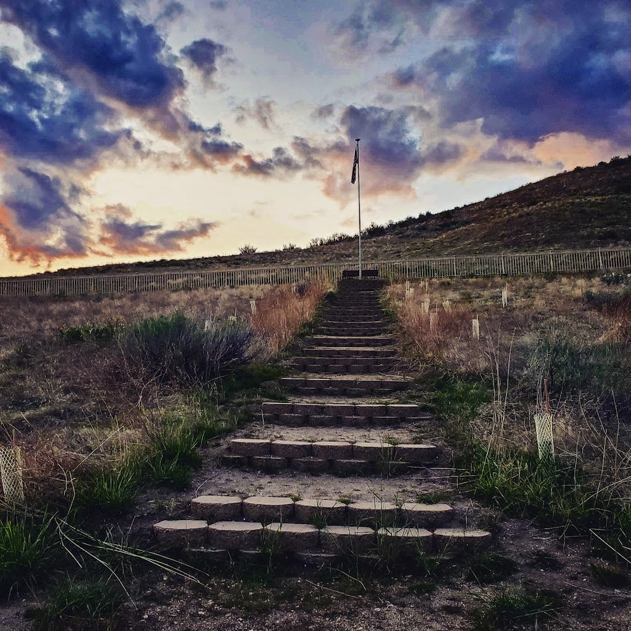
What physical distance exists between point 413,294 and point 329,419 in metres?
11.1

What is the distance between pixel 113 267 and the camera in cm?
4053

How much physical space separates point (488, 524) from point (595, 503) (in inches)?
30.5

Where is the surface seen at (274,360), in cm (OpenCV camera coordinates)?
(-74, 82, 901)

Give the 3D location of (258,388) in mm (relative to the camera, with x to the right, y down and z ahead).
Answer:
(-847, 1085, 7363)

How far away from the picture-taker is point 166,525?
11.3 ft

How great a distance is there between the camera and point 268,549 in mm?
3219

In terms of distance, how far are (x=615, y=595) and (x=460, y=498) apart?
1.37 m

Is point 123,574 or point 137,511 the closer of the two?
point 123,574

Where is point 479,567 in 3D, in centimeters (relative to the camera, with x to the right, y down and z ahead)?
(103, 157, 310)

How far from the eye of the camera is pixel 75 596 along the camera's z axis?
2711 millimetres

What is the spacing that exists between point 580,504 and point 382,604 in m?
1.73

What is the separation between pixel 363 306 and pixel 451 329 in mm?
5587

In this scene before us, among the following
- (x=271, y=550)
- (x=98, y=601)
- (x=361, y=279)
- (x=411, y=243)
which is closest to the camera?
(x=98, y=601)

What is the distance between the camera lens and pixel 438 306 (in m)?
15.0

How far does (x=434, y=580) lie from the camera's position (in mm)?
3004

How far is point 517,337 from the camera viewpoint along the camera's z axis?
31.4ft

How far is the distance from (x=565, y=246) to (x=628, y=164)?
23059mm

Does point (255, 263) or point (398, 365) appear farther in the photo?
point (255, 263)

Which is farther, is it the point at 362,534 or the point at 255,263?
the point at 255,263

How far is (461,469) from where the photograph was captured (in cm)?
440

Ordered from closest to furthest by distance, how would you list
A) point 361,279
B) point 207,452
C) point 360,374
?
point 207,452
point 360,374
point 361,279

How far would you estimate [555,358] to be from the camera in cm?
648
